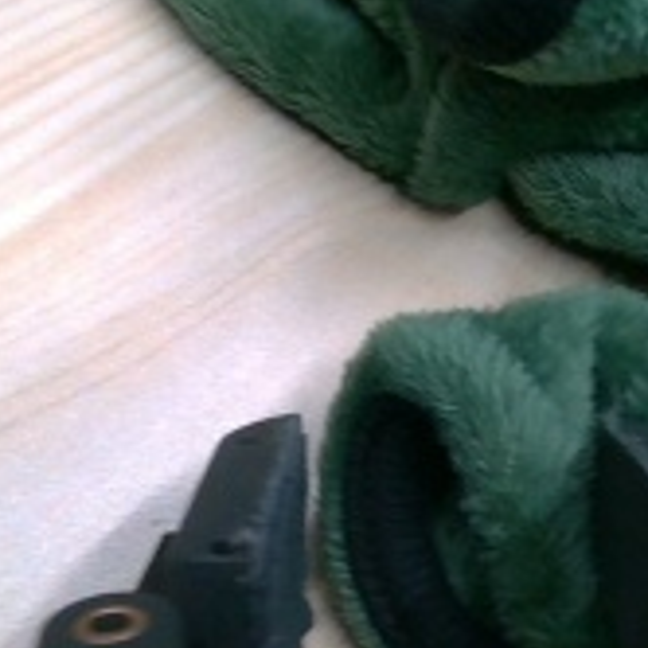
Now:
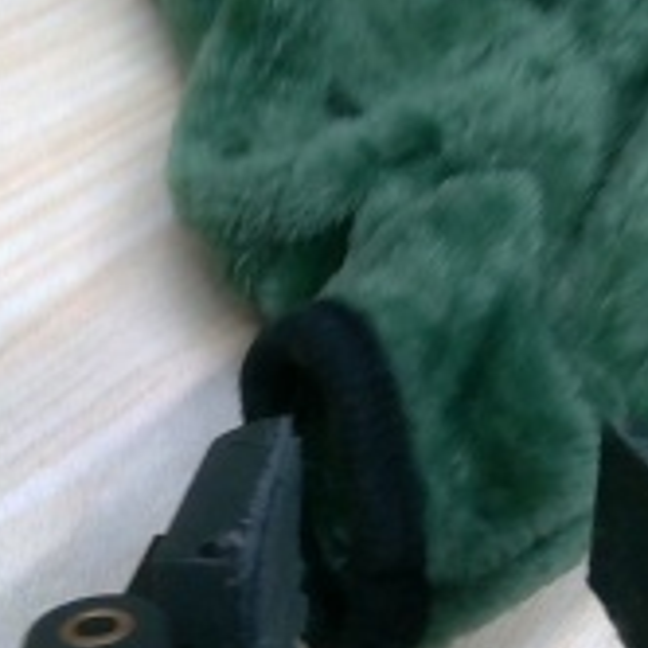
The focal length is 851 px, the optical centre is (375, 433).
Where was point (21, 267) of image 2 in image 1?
out of view
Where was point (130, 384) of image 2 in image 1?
out of view
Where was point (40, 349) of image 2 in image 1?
out of view
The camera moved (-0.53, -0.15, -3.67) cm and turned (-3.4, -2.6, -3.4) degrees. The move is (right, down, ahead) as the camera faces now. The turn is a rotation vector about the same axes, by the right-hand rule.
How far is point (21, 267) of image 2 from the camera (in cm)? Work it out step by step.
In image 1: out of view, so can't triangulate
Depth ≈ 16.0 cm
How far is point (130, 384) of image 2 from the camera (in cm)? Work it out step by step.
In image 1: out of view, so can't triangulate
Depth ≈ 15.3 cm
